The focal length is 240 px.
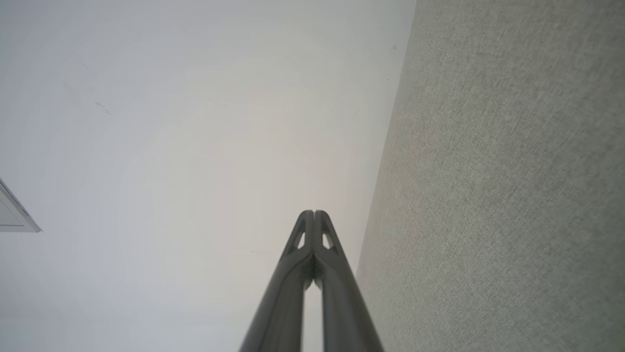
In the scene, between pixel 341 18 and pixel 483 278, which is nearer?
pixel 483 278

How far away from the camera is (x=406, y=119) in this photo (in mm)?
281

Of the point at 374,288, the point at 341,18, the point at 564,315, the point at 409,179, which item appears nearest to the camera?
the point at 564,315

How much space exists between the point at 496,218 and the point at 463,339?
0.330 ft

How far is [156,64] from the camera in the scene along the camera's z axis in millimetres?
508

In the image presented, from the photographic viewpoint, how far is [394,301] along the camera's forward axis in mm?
299

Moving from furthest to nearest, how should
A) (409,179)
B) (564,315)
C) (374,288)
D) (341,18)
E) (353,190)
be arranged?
(353,190), (341,18), (374,288), (409,179), (564,315)

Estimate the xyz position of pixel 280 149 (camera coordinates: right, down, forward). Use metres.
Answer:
(-0.083, -0.114, 0.603)

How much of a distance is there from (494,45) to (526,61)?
0.031m

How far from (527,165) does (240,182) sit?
56.8 cm

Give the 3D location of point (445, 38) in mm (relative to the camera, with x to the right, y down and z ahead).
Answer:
(117, -138, 209)

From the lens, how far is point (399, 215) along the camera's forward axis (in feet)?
0.946

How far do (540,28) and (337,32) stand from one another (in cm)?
47.0

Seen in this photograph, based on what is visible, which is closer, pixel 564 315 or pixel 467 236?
pixel 564 315

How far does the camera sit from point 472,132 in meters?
0.173

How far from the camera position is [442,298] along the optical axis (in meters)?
0.205

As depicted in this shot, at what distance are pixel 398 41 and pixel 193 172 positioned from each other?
1.852 feet

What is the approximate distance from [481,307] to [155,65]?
67.4 centimetres

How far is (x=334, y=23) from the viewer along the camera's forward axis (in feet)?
1.647

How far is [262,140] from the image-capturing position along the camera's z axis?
593mm

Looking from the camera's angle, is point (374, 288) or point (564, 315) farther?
point (374, 288)

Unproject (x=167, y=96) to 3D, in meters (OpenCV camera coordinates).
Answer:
(-0.324, -0.219, 0.529)

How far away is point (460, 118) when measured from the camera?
186 mm
